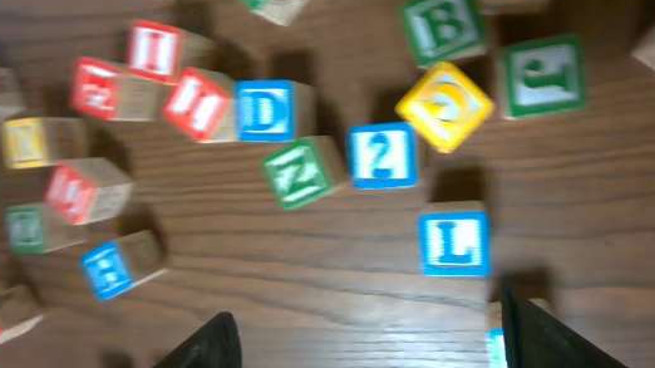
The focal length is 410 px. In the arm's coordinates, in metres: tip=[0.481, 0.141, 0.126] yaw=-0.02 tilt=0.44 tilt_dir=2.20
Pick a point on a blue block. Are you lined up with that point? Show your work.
Blue block: at (384, 165)
Spot straight below the gripper: (418, 247)
Offset right in the image ≈ -0.017 m
Offset up in the image ≈ 0.039 m
Image right, in the arm's axes = (cos(yaw), sin(yaw)) = (cos(-0.02), sin(-0.02)) = (1.000, -0.020)
Image up, in the arm's axes = (-sin(yaw), cos(yaw)) = (0.020, 1.000)
Move = offset right × image right + offset up × image up = -0.017 × (1.000, -0.020) + 0.039 × (0.020, 1.000) = (-0.016, 0.039) m
New position = tip + move = (0.481, 0.141) + (-0.016, 0.039) = (0.465, 0.180) m
Length of the move = √((-0.016)² + 0.039²) = 0.042 m
Lined up (within 0.02 m)? 0.042 ≥ 0.02, so no
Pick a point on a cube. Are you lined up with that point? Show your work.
Cube: at (89, 191)
Spot straight below the gripper: (418, 247)
Offset right in the image ≈ -0.196 m
Offset up in the image ≈ 0.020 m
Image right, in the arm's axes = (cos(yaw), sin(yaw)) = (cos(-0.02), sin(-0.02)) = (1.000, -0.020)
Image up, in the arm's axes = (-sin(yaw), cos(yaw)) = (0.020, 1.000)
Move = offset right × image right + offset up × image up = -0.196 × (1.000, -0.020) + 0.020 × (0.020, 1.000) = (-0.196, 0.024) m
New position = tip + move = (0.481, 0.141) + (-0.196, 0.024) = (0.285, 0.165) m
Length of the move = √((-0.196)² + 0.024²) = 0.197 m
Lined up (within 0.02 m)? 0.197 ≥ 0.02, so no
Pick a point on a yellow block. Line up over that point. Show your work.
Yellow block: at (21, 133)
Spot straight below the gripper: (418, 247)
Offset right in the image ≈ -0.244 m
Offset up in the image ≈ 0.055 m
Image right, in the arm's axes = (cos(yaw), sin(yaw)) = (cos(-0.02), sin(-0.02)) = (1.000, -0.020)
Image up, in the arm's axes = (-sin(yaw), cos(yaw)) = (0.020, 1.000)
Move = offset right × image right + offset up × image up = -0.244 × (1.000, -0.020) + 0.055 × (0.020, 1.000) = (-0.243, 0.060) m
New position = tip + move = (0.481, 0.141) + (-0.243, 0.060) = (0.238, 0.201) m
Length of the move = √((-0.243)² + 0.060²) = 0.250 m
Lined up before moving (within 0.02 m)? 0.250 ≥ 0.02, so no
